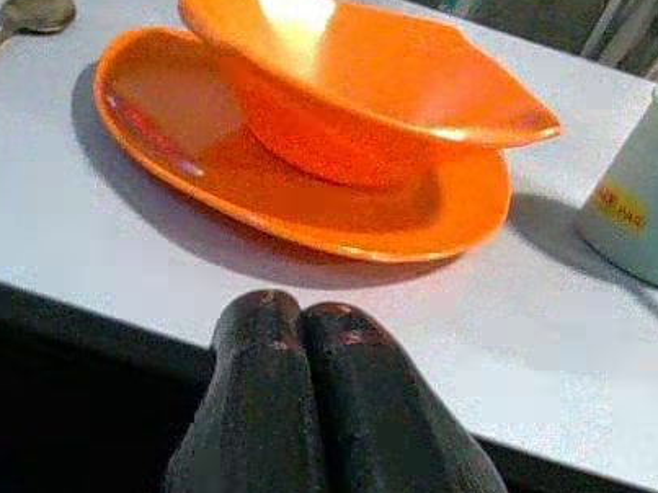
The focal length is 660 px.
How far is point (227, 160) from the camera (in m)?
0.317
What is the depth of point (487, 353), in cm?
25.9
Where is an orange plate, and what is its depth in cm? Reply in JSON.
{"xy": [165, 100], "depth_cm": 35.0}
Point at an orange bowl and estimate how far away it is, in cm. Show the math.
Location: (353, 116)
Endpoints: (215, 53), (529, 142)
Apparent size = sqrt((529 - 215)**2 + (142 - 53)**2) = 326 px
Physical size ~ 13.6 cm
Depth = focal length * physical size / apparent size = 660 * 13.6 / 326 = 27.5 cm
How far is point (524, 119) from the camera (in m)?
0.323
